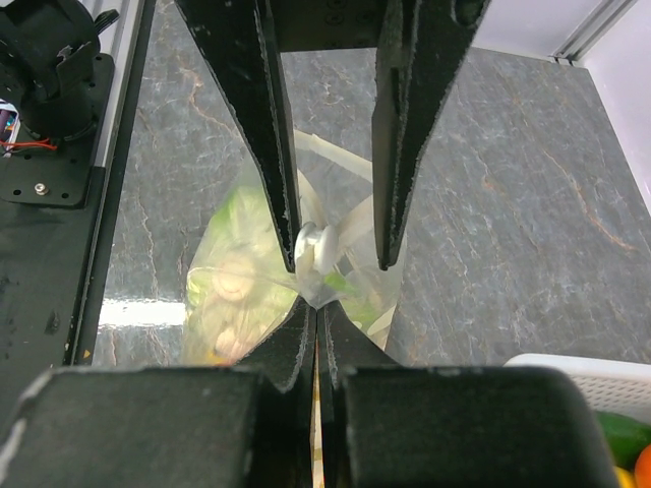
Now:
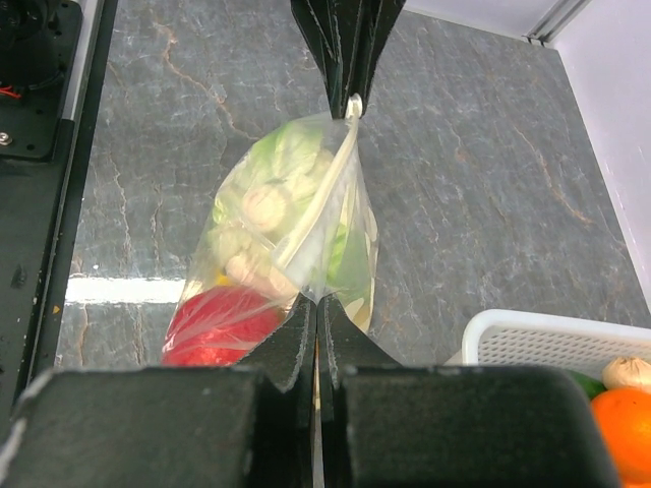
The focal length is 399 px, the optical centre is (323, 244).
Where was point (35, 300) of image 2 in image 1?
[67, 346]
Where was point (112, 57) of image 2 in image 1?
[141, 104]
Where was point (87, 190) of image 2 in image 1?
[117, 235]
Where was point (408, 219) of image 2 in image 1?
[435, 252]
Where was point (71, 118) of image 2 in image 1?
[103, 165]
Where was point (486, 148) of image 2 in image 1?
[515, 175]
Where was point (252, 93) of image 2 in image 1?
hidden
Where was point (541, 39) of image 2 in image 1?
[569, 58]
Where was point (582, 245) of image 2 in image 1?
[623, 273]
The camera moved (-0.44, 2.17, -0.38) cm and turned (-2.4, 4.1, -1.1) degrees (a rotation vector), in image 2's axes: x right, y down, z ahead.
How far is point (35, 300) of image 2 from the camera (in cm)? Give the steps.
Same point in image 1: (67, 346)
Lens distortion: small
With the camera's turn undone = (67, 346) rotated by (2.4, -4.1, 1.1) degrees = (26, 328)
Parallax in y = 328 − 300 = 28 px
Pixels from centre = 328 − 244 = 84 px
Depth = (focal length × move down − pixels from centre × move ahead) / parallax = (399 × 2.17 − 84 × (-0.38)) / 28 = (865.83 − (-31.92)) / 28 = 897.75 / 28 = 32.1 cm
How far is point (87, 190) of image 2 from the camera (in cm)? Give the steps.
Same point in image 1: (117, 235)
Lens distortion: small
With the camera's turn undone = (117, 235) rotated by (2.4, -4.1, 1.1) degrees = (79, 213)
Parallax in y = 213 − 190 = 23 px
Pixels from centre = 213 − 244 = -31 px
Depth = (focal length × move down − pixels from centre × move ahead) / parallax = (399 × 2.17 − (-31) × (-0.38)) / 23 = (865.83 − 11.78) / 23 = 854.05 / 23 = 37.1 cm
